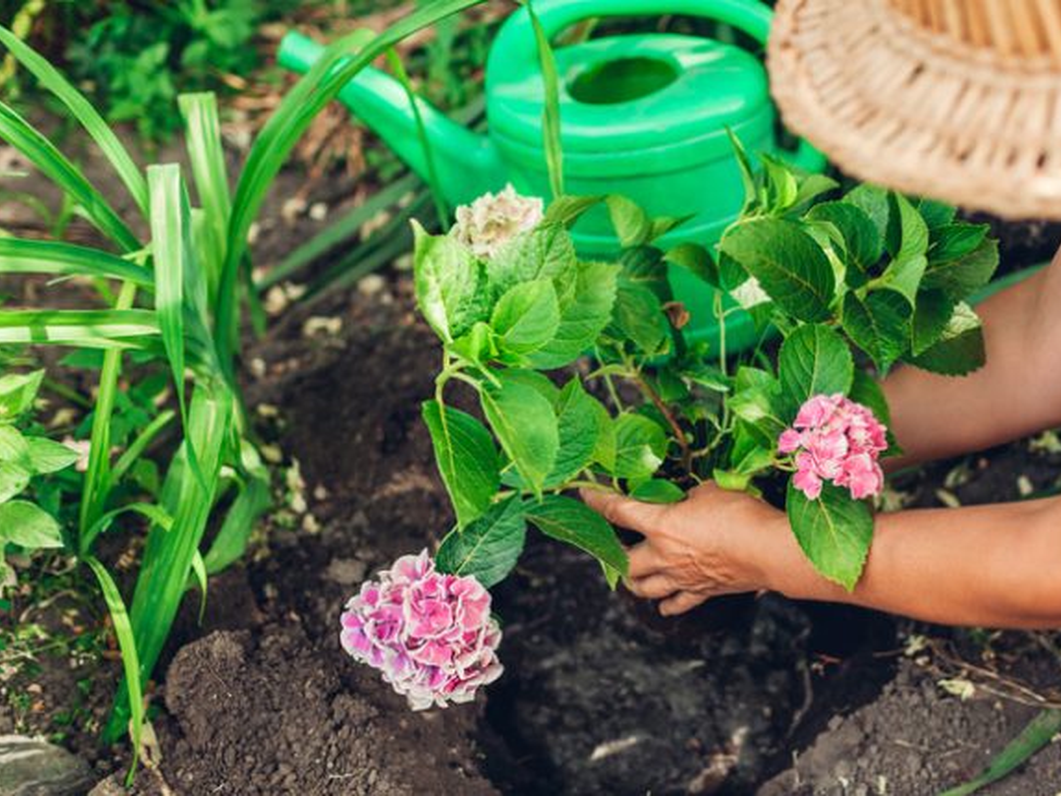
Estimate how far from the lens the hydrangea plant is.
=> The depth is 1.35 metres.
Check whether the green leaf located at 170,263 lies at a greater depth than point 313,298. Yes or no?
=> No.
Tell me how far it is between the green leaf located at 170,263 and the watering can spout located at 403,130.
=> Best guess: 0.27 metres.
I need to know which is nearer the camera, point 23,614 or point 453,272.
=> The nearer one is point 453,272.
